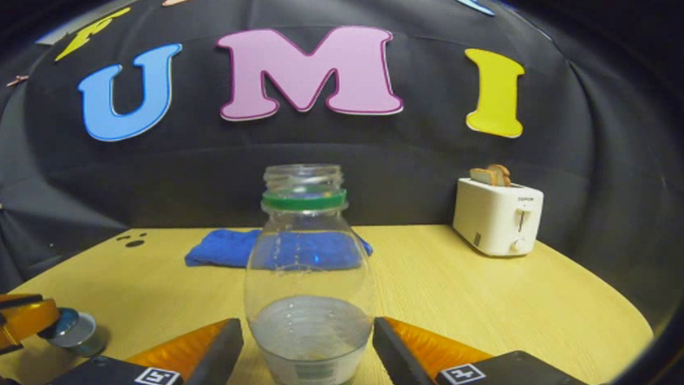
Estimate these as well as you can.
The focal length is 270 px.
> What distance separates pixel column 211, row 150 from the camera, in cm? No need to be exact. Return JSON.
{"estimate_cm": 58}
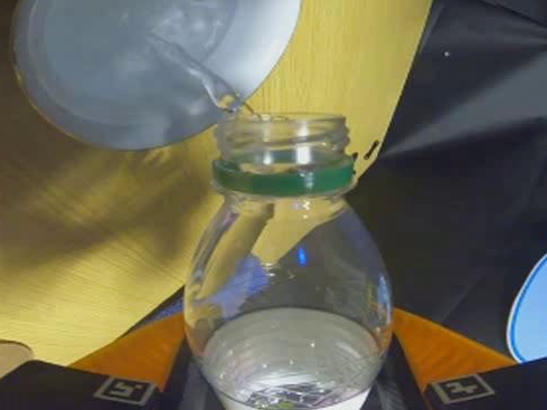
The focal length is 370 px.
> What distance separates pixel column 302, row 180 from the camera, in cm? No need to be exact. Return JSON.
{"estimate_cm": 8}
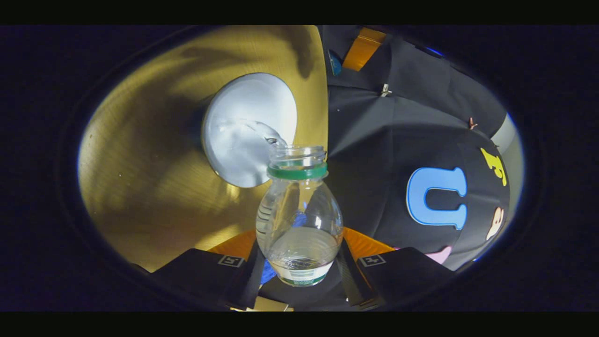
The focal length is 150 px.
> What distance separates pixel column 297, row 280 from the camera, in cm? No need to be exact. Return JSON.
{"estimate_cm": 10}
